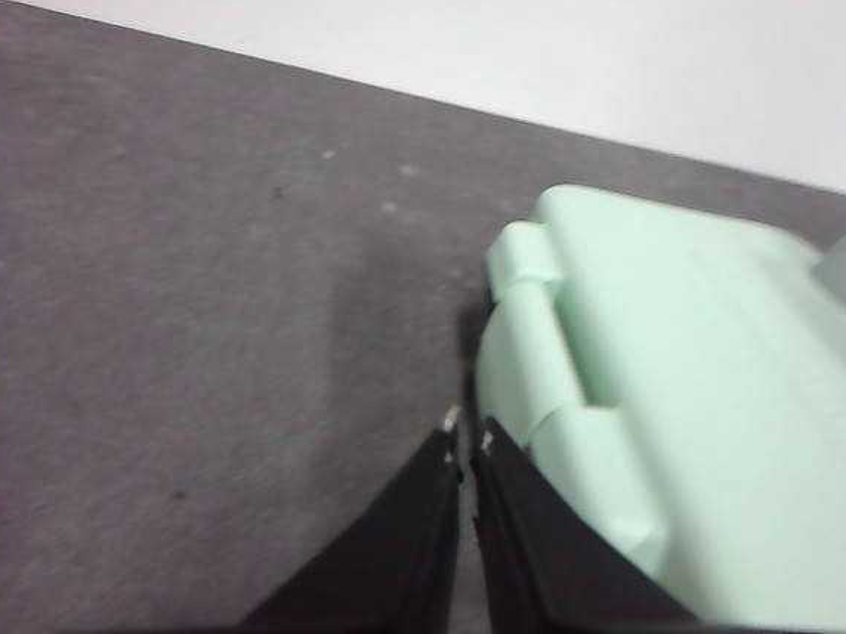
[request] How far forward must the end effector still travel before its fingertips draw level with the hinged griddle cover at (694, 398)? Round it.
[reply] about 9 cm
[request] Should the hand be moved left or right to match up with the hinged griddle cover at (694, 398)?
[reply] right
